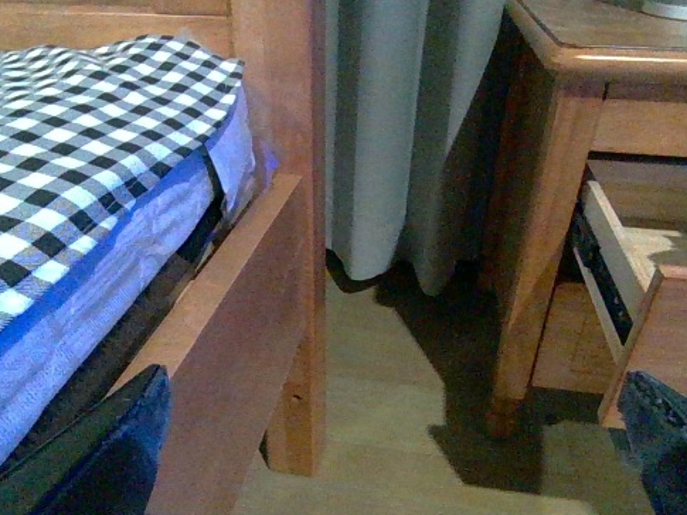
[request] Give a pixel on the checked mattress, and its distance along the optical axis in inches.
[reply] 19,178, 9 in
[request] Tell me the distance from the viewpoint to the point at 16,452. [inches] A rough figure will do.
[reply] 8
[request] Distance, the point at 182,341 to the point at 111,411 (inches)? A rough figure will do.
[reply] 8
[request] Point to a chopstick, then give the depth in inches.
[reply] Not in the image
